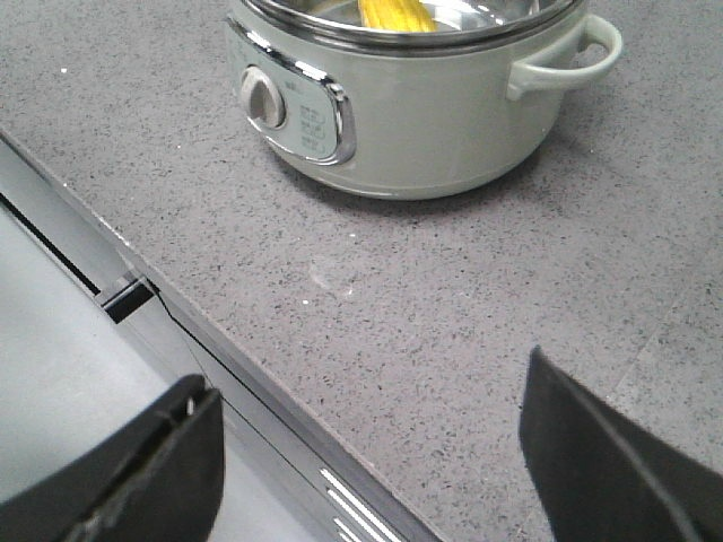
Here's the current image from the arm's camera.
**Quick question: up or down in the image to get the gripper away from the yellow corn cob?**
down

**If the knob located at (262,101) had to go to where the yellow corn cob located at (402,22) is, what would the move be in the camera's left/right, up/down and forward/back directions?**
right by 0.090 metres, up by 0.063 metres, forward by 0.034 metres

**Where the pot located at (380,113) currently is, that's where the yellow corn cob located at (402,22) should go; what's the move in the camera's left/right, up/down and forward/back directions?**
left by 0.018 metres, down by 0.077 metres, back by 0.059 metres

